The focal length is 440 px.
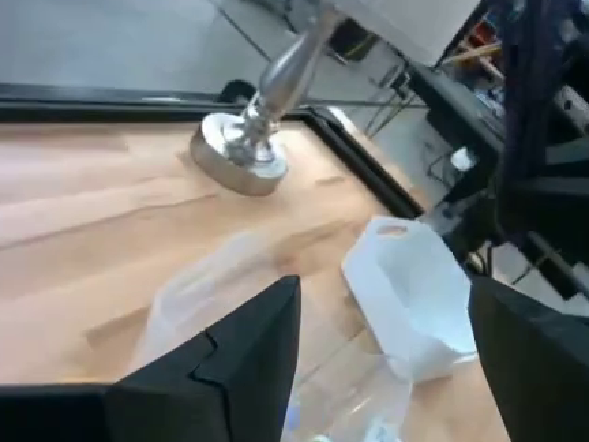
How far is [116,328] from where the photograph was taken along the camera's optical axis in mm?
364

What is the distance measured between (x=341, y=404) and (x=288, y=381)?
358 millimetres

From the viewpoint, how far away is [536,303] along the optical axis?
83 mm

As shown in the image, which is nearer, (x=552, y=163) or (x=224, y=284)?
(x=552, y=163)

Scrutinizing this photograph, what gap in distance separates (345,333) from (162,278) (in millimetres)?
203

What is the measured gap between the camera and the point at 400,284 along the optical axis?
23.02 inches

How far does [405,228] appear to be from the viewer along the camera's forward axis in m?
0.60

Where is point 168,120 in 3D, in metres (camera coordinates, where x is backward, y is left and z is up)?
(-0.598, 0.162, 0.131)

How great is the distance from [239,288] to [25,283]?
0.18 m

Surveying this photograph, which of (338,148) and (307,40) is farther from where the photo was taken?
(338,148)

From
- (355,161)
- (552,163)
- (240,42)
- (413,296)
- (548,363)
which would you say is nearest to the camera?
(548,363)

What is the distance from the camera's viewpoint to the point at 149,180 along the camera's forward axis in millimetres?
503

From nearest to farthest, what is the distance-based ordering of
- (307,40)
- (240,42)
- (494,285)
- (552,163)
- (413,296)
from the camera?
(494,285)
(552,163)
(307,40)
(413,296)
(240,42)

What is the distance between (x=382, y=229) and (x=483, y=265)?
29.1 cm

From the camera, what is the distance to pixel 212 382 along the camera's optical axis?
0.06 m

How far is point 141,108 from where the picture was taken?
56.1 centimetres

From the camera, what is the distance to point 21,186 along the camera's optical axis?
1.351ft

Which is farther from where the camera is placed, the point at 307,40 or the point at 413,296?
the point at 413,296

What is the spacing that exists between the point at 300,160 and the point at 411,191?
268 millimetres

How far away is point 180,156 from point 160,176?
5.6 cm

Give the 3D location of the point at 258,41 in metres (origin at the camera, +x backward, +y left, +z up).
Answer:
(-3.419, 0.268, 1.373)

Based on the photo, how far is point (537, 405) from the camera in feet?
0.23

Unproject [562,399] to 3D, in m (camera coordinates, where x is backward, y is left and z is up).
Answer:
(-0.065, -0.042, -0.028)
